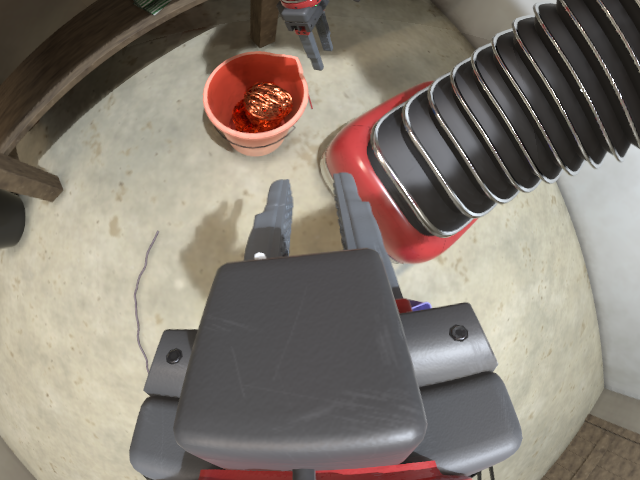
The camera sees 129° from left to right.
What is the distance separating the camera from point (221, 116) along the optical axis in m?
0.742

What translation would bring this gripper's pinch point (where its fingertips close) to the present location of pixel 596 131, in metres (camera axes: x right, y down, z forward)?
(0.494, -0.162, 0.142)

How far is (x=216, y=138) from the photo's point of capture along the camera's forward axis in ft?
2.707

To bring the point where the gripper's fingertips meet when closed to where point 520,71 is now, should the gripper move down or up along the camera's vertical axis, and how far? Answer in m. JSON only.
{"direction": "up", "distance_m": 0.282}

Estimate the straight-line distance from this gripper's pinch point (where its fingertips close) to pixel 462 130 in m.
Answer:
0.533

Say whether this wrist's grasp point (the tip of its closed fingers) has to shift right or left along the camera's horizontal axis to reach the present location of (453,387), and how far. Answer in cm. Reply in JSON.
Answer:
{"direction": "right", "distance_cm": 3.0}

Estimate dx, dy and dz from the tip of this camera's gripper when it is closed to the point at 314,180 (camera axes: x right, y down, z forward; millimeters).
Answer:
(-13, -157, 716)

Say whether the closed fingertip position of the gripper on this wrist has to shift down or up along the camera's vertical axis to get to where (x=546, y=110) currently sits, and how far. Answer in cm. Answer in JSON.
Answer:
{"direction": "up", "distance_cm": 21.2}

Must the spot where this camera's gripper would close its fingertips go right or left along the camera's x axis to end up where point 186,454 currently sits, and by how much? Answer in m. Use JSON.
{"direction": "left", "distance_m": 0.021}

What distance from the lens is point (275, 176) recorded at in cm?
85.9

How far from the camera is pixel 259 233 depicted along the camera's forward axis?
0.116 meters

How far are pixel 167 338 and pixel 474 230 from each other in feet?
3.731

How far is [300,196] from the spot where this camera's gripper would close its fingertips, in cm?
71.6

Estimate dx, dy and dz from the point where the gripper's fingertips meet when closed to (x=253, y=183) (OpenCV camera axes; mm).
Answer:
(-199, -143, 679)

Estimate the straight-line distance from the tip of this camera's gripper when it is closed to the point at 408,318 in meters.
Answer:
0.117

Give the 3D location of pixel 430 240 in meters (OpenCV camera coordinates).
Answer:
(0.282, 0.001, 0.691)

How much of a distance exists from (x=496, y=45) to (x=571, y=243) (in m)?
1.381

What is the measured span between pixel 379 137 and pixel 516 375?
128.2cm

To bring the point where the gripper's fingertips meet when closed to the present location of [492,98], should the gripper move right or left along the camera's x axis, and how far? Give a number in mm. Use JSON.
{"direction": "right", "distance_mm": 343}

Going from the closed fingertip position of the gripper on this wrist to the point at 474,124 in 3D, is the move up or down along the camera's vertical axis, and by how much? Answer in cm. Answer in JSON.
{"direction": "up", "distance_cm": 21.6}
